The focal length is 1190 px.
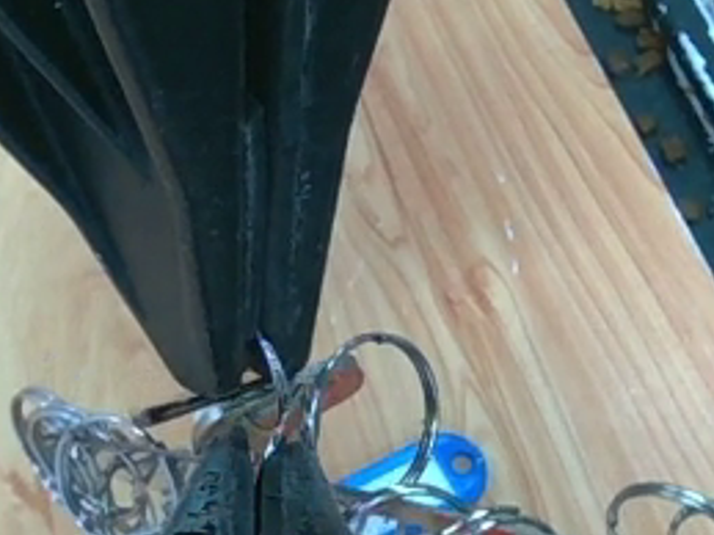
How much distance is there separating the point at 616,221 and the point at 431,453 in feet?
0.274

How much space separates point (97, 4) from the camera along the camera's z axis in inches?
3.79

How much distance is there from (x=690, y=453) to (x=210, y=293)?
21.3 centimetres

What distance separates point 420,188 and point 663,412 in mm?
95

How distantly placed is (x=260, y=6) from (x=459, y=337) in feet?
0.767

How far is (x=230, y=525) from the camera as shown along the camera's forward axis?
0.369ft

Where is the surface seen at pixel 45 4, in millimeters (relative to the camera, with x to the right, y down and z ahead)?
(-33, -27, 123)

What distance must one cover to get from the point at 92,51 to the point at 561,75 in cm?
25.4

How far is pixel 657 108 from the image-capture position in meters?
0.368

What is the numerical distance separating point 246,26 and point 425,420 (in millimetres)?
224

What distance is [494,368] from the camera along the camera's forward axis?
1.090ft

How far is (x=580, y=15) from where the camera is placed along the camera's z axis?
0.384 meters

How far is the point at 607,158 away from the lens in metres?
0.347

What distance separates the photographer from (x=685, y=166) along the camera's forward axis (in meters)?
0.357

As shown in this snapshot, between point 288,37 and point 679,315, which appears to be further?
point 679,315

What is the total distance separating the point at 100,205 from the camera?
0.143 m

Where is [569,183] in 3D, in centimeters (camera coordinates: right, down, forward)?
(6.0, -2.4, 34.7)

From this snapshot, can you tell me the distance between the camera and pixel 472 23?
0.373 meters

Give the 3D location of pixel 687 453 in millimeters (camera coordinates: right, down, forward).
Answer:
(85, 48, 313)
